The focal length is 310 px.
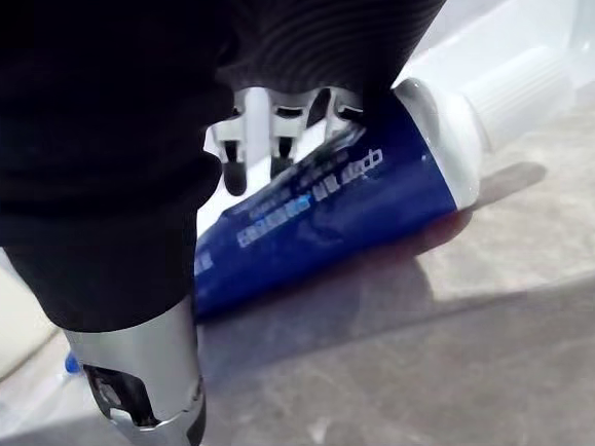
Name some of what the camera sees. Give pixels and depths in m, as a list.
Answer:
- tube [359,202]: 0.104 m

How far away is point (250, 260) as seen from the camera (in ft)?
0.407

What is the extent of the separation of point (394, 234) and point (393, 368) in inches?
1.69

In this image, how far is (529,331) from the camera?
0.260ft

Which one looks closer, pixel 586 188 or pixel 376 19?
pixel 376 19

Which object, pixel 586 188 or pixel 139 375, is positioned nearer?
pixel 139 375

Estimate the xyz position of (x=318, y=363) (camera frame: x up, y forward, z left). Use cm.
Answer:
(-4.7, 10.1, -0.7)

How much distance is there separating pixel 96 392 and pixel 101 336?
0.061 ft

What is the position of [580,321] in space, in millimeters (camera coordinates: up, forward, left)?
(-24, 76, -69)

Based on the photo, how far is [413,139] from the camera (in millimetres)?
93

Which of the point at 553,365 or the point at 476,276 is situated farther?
the point at 476,276

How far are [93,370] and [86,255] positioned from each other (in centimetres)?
3.0

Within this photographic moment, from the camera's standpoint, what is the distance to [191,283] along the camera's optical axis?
70 millimetres

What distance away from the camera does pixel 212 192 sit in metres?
0.065

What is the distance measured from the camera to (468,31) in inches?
13.40

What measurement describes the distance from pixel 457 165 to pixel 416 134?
16 mm

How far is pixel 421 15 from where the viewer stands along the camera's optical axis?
73 mm

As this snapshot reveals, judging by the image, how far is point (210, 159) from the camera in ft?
0.210
